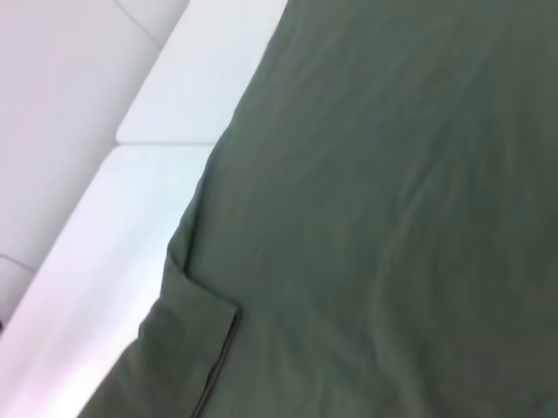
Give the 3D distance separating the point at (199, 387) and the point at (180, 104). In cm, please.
40.3 cm
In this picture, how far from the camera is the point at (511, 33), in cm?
42.7 cm
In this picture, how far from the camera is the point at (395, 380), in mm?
342 mm
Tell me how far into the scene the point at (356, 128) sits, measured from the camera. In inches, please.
18.8 in
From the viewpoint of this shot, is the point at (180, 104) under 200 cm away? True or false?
True
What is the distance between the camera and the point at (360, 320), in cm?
37.9 cm
